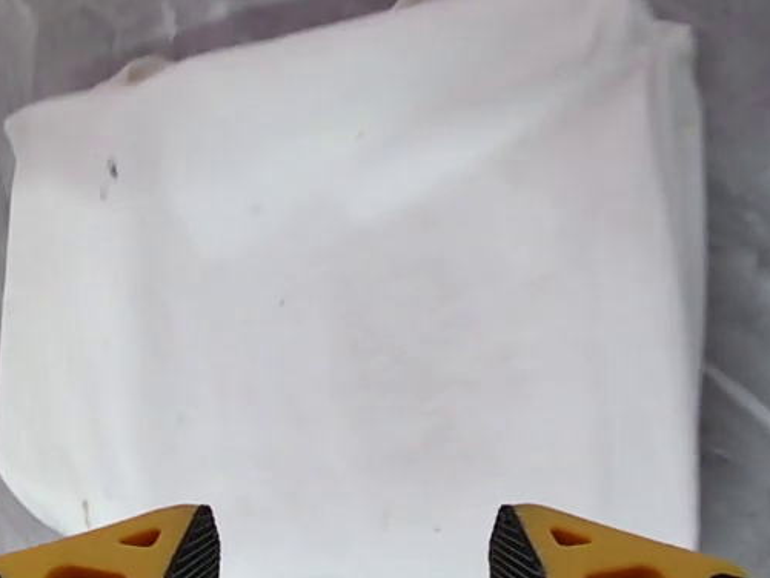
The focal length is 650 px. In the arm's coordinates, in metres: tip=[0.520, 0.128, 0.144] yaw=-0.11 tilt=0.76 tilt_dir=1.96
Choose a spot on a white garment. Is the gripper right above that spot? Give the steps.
White garment: at (357, 285)
Where the gripper would land: (499, 435)
Error right in the image ~ -0.048 m
Error up in the image ~ 0.046 m
Image right, in the arm's axes = (cos(yaw), sin(yaw)) = (cos(-0.11), sin(-0.11)) = (0.994, -0.110)
Image up, in the arm's axes = (-sin(yaw), cos(yaw)) = (0.110, 0.994)
Move = error right * image right + error up * image up = -0.048 * (0.994, -0.110) + 0.046 * (0.110, 0.994) = (-0.043, 0.051) m
Target = tip + move = (0.520, 0.128) + (-0.043, 0.051) = (0.477, 0.179) m
Length of the move = sqrt((-0.043)**2 + 0.051**2) = 0.067 m
Lined up (within 0.02 m)? 0.067 >= 0.02, so no
